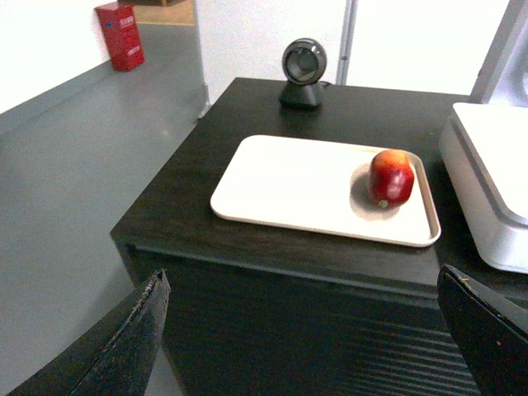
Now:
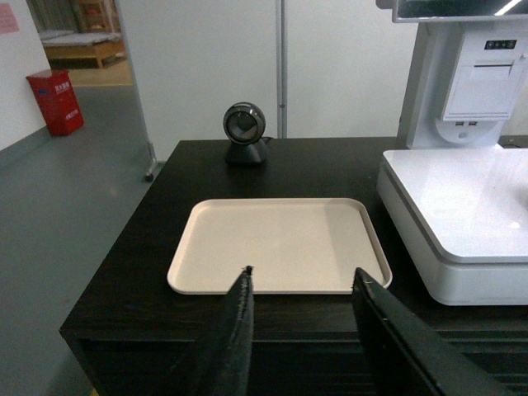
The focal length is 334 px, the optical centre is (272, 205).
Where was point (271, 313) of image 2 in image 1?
[308, 249]
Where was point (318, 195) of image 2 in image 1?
[372, 144]
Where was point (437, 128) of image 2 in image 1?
[524, 84]
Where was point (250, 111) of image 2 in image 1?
[312, 49]
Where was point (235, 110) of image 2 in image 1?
[296, 45]
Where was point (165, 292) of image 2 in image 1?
[207, 214]
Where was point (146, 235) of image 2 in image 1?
[194, 161]
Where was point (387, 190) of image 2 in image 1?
[450, 145]
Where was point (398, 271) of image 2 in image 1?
[448, 229]
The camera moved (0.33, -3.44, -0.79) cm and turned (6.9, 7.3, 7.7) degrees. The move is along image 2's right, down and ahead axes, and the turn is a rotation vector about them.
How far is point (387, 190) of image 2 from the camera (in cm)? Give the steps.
In image 1: (450, 145)
Lens distortion: small
With the camera's turn undone = (450, 145) rotated by (-6.9, -7.3, -7.7) degrees = (390, 169)
Disparity in y = 169 - 190 = -21 px
Pixels from centre = 169 - 205 = -36 px
Depth = (focal length * move down - pixels from centre * move ahead) / disparity = (334 * (-3.44) - (-36) * (-0.79)) / (-21) = (-1148.96 - 28.44) / (-21) = -1177.4 / (-21) = 56.1 cm
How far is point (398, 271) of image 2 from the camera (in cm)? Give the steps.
In image 1: (448, 229)
Lens distortion: small
With the camera's turn undone = (448, 229) rotated by (-6.9, -7.3, -7.7) degrees = (403, 247)
Disparity in y = 247 - 271 = -24 px
Pixels from centre = 247 - 205 = 42 px
Depth = (focal length * move down - pixels from centre * move ahead) / disparity = (334 * (-3.44) - 42 * (-0.79)) / (-24) = (-1148.96 - (-33.18)) / (-24) = -1115.78 / (-24) = 46.5 cm
